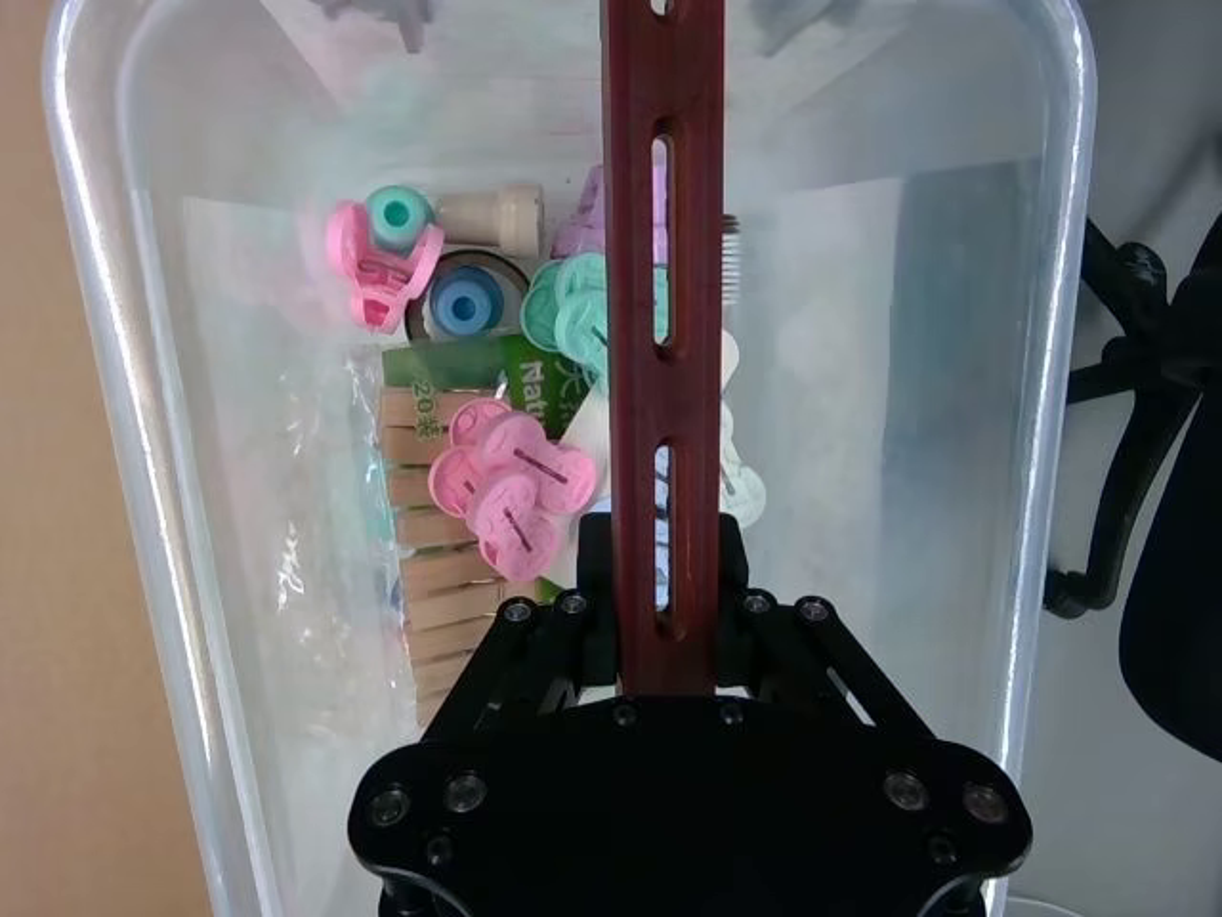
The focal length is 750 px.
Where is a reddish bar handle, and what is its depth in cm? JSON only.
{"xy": [663, 62], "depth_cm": 13.2}
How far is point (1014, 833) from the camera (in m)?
0.104
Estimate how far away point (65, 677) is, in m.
0.357
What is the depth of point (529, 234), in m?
0.288
